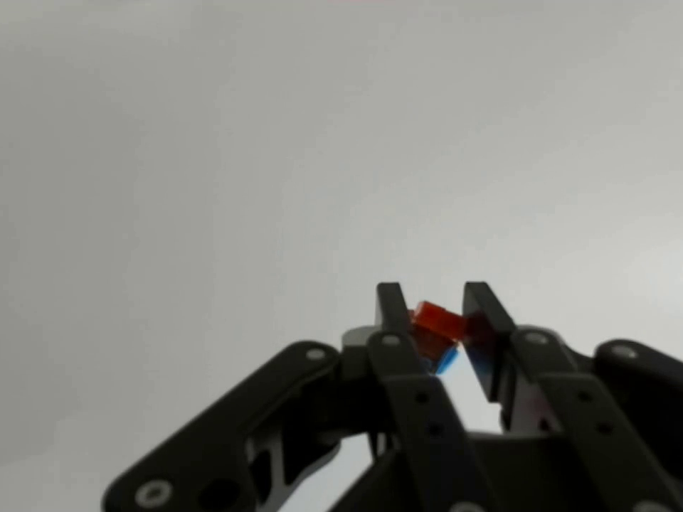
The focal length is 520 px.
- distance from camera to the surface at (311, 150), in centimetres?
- about 26.5cm
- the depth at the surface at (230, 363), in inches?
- about 9.9in
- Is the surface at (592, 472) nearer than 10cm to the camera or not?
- yes
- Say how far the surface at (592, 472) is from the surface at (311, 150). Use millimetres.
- about 213mm
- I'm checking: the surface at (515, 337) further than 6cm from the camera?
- yes
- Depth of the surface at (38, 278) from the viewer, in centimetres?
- about 24.0cm
